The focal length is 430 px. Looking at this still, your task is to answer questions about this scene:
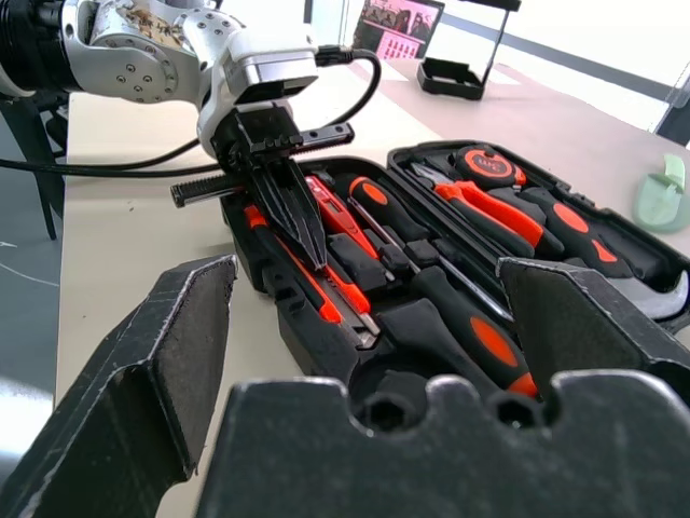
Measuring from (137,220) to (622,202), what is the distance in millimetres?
463

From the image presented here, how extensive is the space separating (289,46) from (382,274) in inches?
5.42

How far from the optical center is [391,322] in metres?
0.227

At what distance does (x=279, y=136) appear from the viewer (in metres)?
0.256

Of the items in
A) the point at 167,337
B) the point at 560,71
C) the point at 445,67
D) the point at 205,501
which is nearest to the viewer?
the point at 205,501

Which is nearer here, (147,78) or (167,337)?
(167,337)

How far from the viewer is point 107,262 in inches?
10.59

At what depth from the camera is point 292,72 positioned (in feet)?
0.760

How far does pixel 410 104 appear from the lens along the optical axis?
60.7 centimetres

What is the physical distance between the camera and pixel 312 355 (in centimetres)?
20.3

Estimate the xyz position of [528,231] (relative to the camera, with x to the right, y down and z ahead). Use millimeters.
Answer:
(138, -17, 315)

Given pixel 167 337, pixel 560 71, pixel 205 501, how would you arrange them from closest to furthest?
pixel 205 501, pixel 167 337, pixel 560 71

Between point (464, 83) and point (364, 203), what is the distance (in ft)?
1.538

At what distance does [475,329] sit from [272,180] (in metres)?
0.147

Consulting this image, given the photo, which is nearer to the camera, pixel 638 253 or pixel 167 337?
pixel 167 337

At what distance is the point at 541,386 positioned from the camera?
86mm

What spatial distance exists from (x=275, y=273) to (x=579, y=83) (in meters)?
0.944

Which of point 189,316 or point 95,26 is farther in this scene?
point 95,26

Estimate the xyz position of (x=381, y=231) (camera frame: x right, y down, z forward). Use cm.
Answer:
(2.8, -1.7, 30.0)

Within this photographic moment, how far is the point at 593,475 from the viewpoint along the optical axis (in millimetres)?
40

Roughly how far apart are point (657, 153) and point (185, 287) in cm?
69.7

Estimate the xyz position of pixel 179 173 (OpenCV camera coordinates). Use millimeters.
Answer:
(-134, -68, 354)

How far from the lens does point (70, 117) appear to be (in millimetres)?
421
